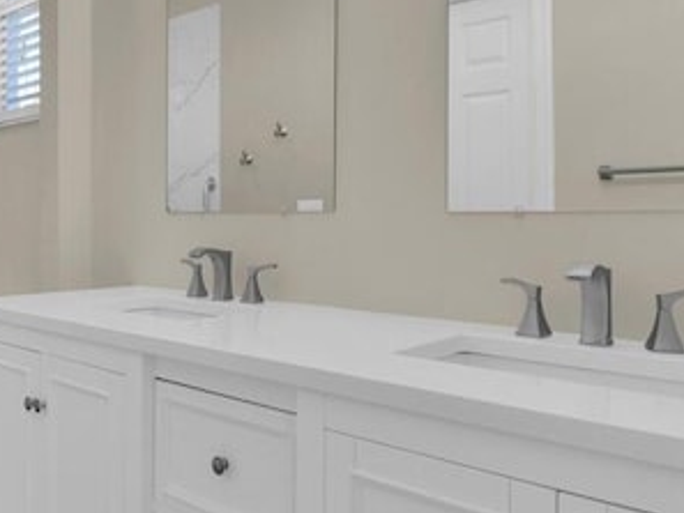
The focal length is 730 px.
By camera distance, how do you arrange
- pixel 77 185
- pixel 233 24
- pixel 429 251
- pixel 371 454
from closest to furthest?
pixel 371 454
pixel 429 251
pixel 233 24
pixel 77 185

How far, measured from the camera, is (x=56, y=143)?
2168 mm

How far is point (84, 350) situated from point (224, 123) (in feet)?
2.59

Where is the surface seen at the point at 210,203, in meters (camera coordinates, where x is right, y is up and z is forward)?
(-0.36, 0.14, 1.94)

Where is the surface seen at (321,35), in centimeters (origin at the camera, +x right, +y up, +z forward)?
(-5, 51, 169)

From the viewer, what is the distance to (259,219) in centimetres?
185

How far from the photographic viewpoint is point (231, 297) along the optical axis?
1.83 metres

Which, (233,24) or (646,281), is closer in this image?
(646,281)

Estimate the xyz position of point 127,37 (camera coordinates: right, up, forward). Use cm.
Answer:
(-65, 67, 213)

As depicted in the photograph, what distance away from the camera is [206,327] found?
1.37 m

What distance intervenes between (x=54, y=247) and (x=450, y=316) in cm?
131

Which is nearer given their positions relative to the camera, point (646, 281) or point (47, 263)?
point (646, 281)

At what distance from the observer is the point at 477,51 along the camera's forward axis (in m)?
1.47

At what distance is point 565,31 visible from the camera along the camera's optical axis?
54.7 inches

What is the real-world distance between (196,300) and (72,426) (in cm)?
53

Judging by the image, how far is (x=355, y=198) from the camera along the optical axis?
166cm

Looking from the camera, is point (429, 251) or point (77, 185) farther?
point (77, 185)

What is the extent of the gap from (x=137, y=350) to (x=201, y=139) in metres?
0.85

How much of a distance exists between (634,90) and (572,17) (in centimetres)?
17

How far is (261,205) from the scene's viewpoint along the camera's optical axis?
1833 mm

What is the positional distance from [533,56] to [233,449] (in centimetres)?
88

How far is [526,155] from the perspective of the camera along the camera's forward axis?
143 centimetres

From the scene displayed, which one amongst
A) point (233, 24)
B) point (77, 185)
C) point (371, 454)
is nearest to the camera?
point (371, 454)
